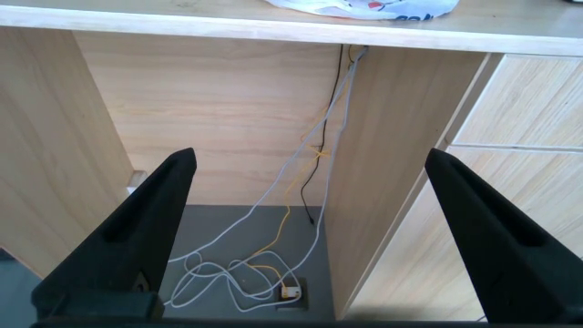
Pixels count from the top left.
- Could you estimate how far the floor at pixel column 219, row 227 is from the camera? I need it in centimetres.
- 118.0 centimetres, roughly.
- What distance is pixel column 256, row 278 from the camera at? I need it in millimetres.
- It's roughly 1069 millimetres from the lens.
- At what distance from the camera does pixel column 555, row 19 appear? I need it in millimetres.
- I'd say 336 millimetres.
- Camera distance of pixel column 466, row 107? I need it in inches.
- It's roughly 14.5 inches from the lens.
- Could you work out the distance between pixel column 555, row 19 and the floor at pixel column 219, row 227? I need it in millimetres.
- About 1085 millimetres.
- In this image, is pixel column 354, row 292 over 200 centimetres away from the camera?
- No
